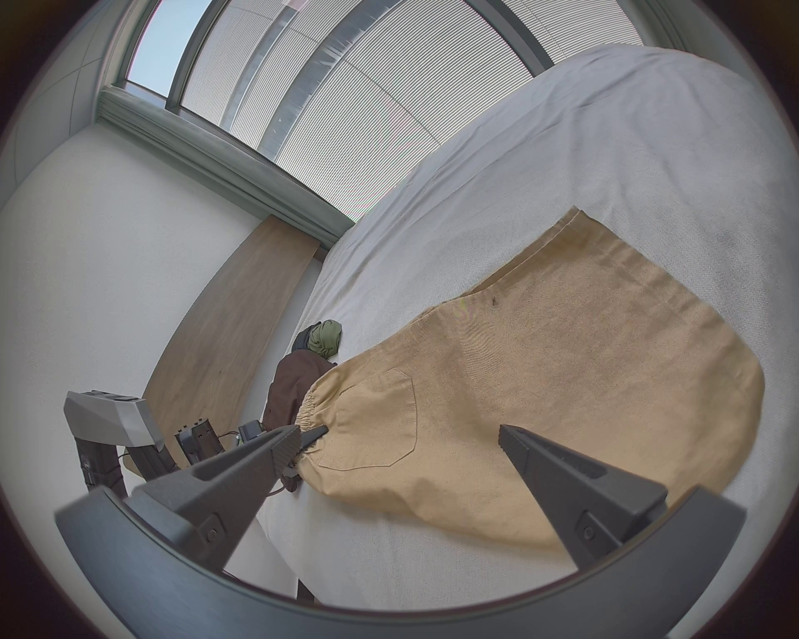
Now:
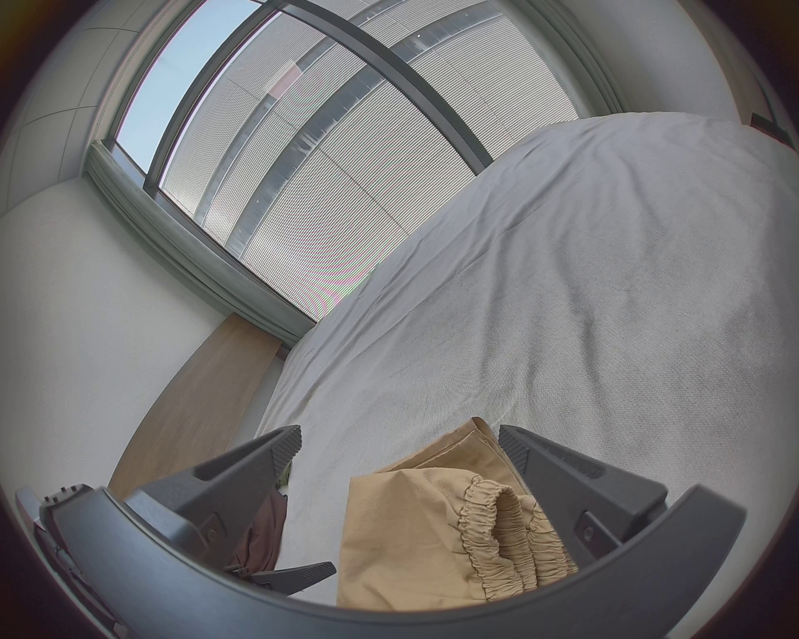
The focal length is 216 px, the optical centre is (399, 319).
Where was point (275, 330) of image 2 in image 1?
[314, 231]
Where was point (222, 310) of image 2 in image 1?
[258, 213]
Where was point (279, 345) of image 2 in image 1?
[317, 246]
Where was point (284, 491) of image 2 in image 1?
[333, 359]
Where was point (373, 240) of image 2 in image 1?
[420, 134]
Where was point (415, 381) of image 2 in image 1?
[496, 216]
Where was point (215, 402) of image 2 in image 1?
[255, 298]
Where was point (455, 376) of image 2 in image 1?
[543, 203]
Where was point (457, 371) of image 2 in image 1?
[545, 199]
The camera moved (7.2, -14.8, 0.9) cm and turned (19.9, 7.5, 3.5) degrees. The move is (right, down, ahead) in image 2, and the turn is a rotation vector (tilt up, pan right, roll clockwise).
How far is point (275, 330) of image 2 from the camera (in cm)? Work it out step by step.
Match in image 1: (314, 231)
Lens distortion: too large to triangulate
Depth by eye ≈ 128.8 cm
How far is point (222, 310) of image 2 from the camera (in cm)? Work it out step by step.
Match in image 1: (258, 213)
Lens distortion: too large to triangulate
Depth by eye ≈ 117.2 cm
